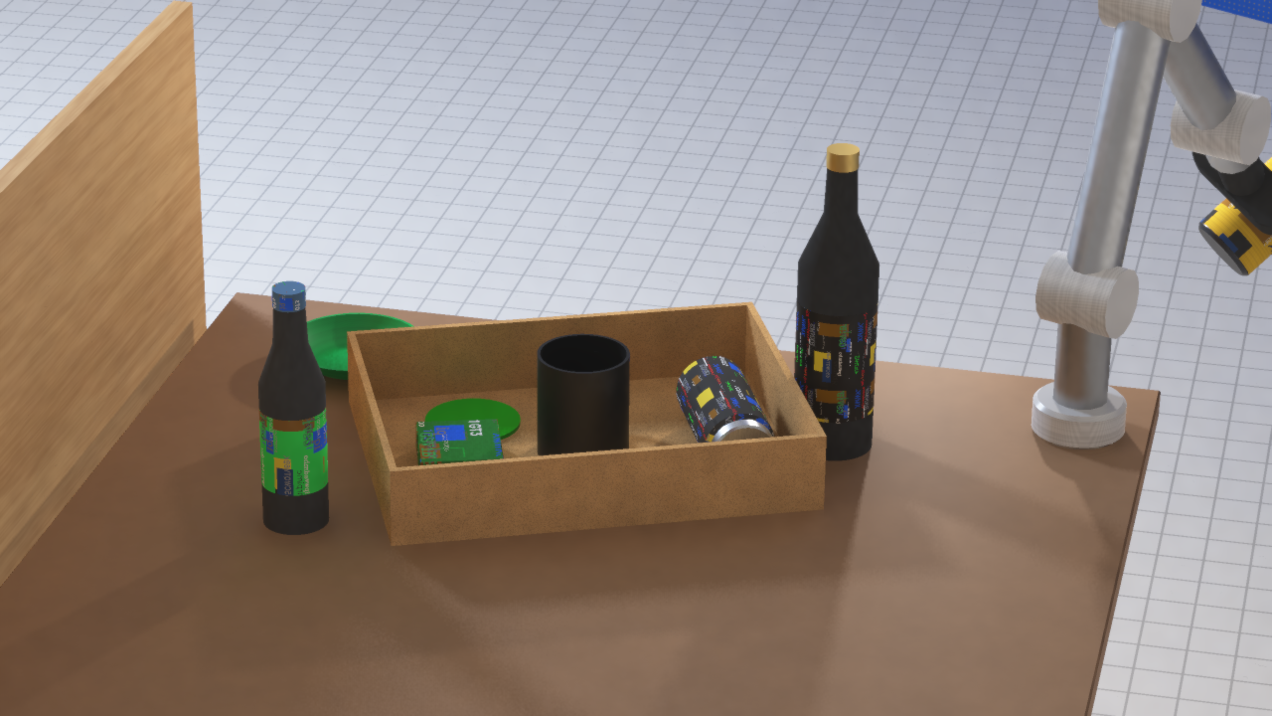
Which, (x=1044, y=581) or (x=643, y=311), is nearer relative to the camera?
(x=1044, y=581)

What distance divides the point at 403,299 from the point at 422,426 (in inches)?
73.17

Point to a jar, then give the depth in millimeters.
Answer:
(720, 402), 3388 millimeters

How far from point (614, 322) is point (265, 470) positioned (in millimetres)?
438

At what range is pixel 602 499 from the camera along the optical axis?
3.293 metres

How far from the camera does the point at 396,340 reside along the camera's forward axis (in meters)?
3.510

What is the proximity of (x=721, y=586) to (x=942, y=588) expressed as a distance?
0.195 metres

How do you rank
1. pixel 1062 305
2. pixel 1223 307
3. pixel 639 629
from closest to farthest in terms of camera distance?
pixel 639 629 < pixel 1062 305 < pixel 1223 307

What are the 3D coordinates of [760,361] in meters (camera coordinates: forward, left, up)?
(3.527, -0.121, -0.003)

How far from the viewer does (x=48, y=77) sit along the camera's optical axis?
19.894 ft

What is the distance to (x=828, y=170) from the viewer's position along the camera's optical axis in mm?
3341

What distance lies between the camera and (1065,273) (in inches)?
134.40

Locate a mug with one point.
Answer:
(582, 395)

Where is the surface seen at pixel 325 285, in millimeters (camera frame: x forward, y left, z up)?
(5311, 453, 105)

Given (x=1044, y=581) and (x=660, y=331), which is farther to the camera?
(x=660, y=331)

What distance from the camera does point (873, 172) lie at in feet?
18.786

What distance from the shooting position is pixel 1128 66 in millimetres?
3373

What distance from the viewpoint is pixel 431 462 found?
3355 mm

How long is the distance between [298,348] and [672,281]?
2.143 metres
